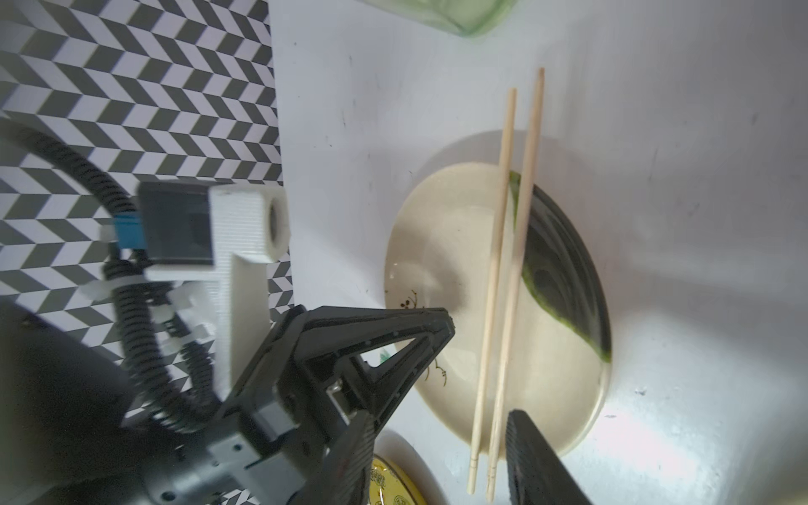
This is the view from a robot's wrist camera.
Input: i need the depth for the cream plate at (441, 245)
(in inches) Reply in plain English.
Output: The distance from the camera to the cream plate at (441, 245) is 7.1 inches.
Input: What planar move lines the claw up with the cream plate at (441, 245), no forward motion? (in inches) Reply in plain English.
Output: For a straight-on approach to the cream plate at (441, 245), shift the end effector 0.3 inches right and 0.7 inches up.
